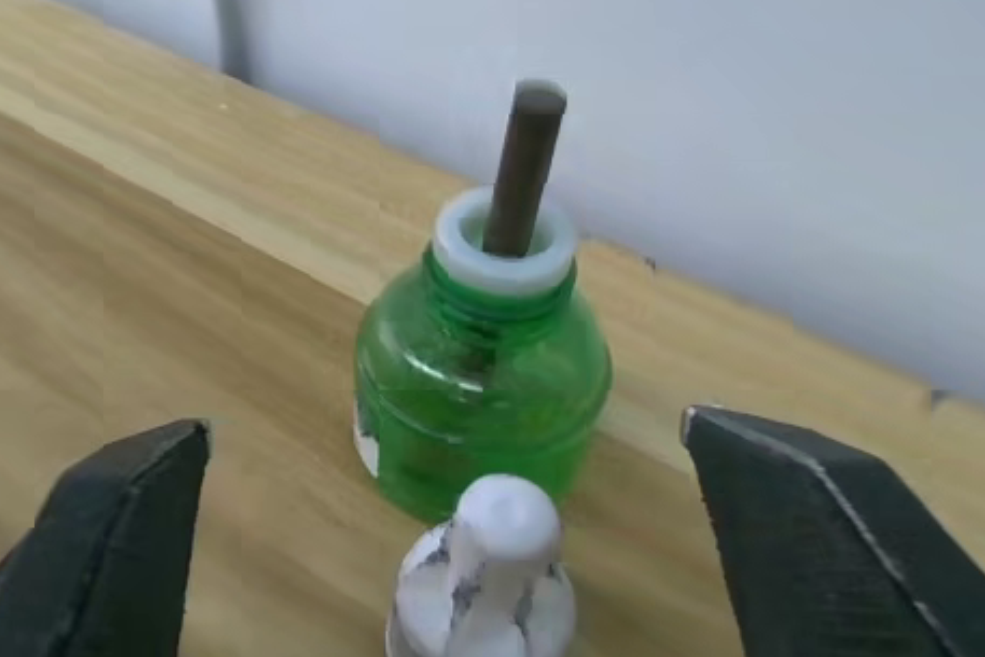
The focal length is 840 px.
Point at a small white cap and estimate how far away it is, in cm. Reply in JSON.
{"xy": [483, 610], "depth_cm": 11.3}
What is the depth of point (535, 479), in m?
0.14
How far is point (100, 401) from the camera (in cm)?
16.8
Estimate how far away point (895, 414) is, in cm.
17.4
